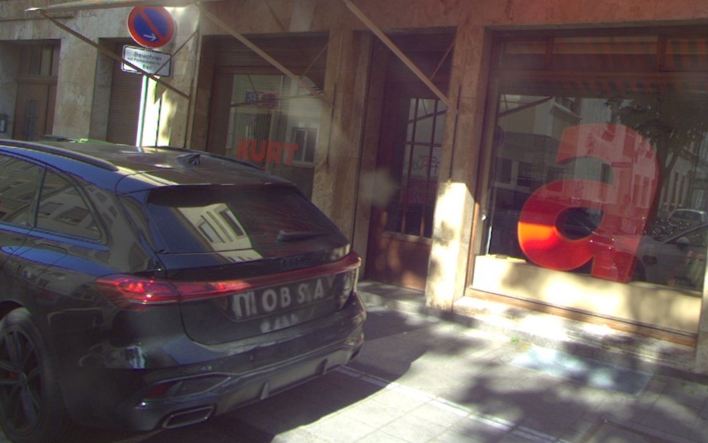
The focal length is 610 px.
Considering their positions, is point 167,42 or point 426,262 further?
point 167,42

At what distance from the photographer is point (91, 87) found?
10.1 metres

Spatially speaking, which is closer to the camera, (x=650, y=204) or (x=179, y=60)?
(x=650, y=204)

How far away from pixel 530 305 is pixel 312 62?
3.83 metres

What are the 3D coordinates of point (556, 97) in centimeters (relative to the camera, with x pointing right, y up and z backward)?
(367, 217, -1064)

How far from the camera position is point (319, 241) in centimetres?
356

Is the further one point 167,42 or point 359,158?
point 167,42

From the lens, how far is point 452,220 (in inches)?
234

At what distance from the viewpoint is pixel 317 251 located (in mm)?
3489

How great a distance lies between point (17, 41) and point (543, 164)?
9.56 metres

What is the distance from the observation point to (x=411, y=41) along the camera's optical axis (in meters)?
6.55

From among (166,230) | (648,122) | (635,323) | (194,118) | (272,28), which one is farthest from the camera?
(648,122)

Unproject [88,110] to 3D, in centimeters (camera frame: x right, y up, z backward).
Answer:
(-405, 168, -1018)

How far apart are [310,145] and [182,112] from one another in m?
2.44

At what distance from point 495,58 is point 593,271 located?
226cm

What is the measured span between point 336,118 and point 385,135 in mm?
684

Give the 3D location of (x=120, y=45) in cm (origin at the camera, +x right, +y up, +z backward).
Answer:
(-361, 268, -1020)

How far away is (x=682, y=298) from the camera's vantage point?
4922 mm

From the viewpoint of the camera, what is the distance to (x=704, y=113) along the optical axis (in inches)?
357

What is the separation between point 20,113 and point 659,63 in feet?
37.7

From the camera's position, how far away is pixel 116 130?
1024 cm

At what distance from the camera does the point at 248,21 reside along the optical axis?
7.89 metres

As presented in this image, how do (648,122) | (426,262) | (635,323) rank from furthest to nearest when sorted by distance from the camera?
(648,122), (426,262), (635,323)
